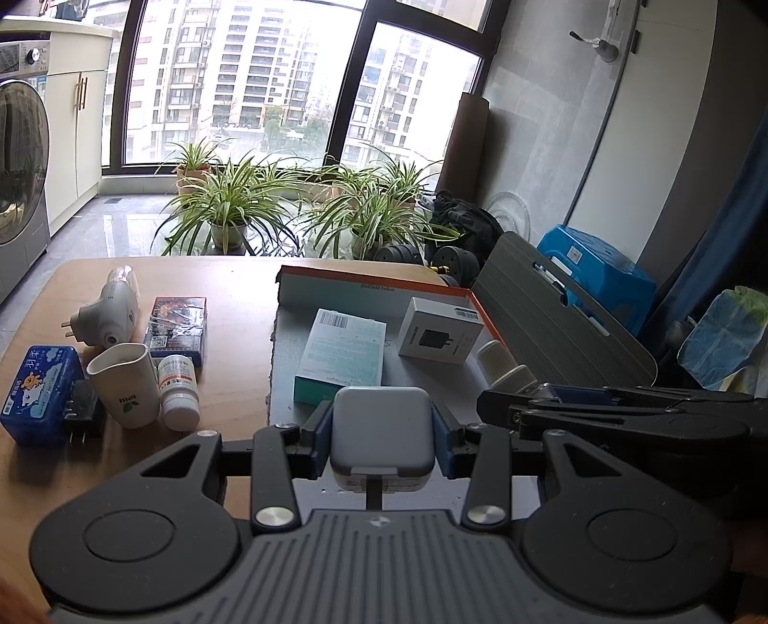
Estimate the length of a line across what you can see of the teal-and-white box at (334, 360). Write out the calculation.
Physical size ≈ 6.9 cm
Edge pixels: (301, 358), (382, 365)
Size in the image = √((382 − 301)² + (365 − 358)²) = 81 px
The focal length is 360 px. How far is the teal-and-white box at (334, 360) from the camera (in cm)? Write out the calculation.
Distance from the camera = focal length × physical size ÷ size in the image = 360 × 6.9 ÷ 81 = 30.7 cm
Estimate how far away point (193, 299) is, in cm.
33.8
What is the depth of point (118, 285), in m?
0.272
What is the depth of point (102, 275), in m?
0.352
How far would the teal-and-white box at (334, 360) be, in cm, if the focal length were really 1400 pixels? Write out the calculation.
Distance from the camera = focal length × physical size ÷ size in the image = 1400 × 6.9 ÷ 81 = 119.3 cm
